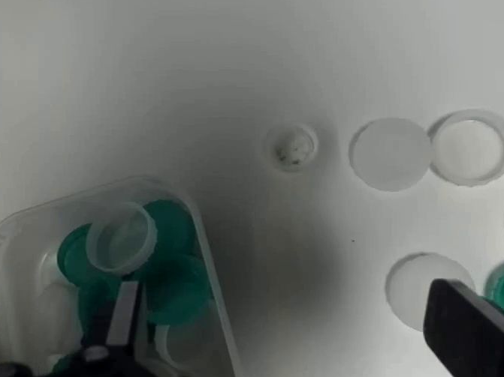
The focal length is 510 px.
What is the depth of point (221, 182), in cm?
30.0
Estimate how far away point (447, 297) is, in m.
0.151
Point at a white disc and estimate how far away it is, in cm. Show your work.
Pixel: (412, 283)
Edge pixels: (391, 310), (454, 260)
Size in the image = sqrt((454 - 391)^2 + (310 - 260)^2) = 80 px
True size ≈ 4.1 cm
Depth = focal length * true size / size in the image = 510 * 4.1 / 80 = 26.1 cm
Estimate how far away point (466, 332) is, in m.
0.139
